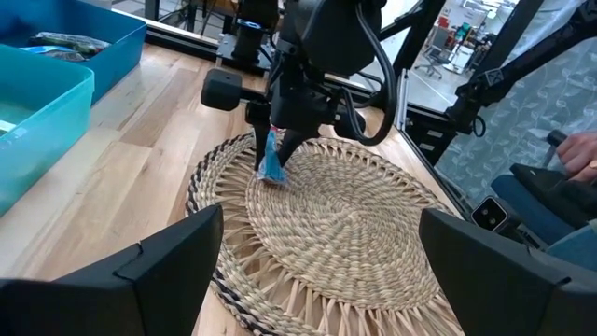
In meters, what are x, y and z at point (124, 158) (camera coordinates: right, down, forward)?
(-0.194, -0.013, 0.330)

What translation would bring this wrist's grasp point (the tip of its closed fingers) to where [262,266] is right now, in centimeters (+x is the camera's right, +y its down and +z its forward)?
(-4.4, 6.5, 15.6)

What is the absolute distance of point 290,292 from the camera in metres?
0.251

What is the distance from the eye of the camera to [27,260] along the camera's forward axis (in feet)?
0.691

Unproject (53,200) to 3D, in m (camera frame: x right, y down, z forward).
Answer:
(-0.213, 0.026, 0.257)

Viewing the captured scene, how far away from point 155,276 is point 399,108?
0.736 m

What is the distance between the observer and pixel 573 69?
2.007m

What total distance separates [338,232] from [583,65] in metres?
2.551

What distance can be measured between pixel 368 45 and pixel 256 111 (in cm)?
13.9

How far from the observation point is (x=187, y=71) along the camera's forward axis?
58.5 centimetres

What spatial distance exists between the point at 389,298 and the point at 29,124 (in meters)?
0.336

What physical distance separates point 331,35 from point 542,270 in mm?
209

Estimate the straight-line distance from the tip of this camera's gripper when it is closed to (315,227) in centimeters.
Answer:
22.0

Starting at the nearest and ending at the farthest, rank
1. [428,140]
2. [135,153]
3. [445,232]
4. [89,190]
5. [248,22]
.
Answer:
[445,232]
[89,190]
[135,153]
[248,22]
[428,140]

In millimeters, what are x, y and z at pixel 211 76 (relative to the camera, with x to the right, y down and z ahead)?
(-91, -95, 305)

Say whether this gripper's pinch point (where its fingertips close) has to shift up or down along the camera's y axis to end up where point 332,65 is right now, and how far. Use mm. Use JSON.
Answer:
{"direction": "up", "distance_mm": 103}

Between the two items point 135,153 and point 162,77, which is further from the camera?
point 162,77

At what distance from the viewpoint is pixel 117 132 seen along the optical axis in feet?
1.188

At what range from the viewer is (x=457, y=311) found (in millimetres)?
88

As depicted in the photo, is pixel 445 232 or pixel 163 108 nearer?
pixel 445 232

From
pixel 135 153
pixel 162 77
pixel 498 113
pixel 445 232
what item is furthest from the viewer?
pixel 498 113

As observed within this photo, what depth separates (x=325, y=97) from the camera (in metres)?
0.290

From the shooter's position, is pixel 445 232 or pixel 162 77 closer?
pixel 445 232

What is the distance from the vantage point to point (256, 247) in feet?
0.924

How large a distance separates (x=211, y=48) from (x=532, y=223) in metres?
1.523

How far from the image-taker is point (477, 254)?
0.079m

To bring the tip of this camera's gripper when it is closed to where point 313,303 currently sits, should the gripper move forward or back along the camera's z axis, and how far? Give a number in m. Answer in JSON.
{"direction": "forward", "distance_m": 0.139}
